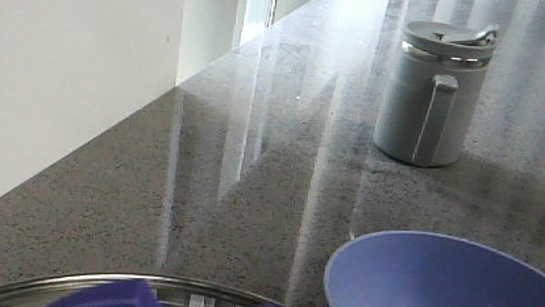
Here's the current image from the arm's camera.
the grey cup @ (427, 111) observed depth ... 0.600 m
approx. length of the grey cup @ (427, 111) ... 0.142 m
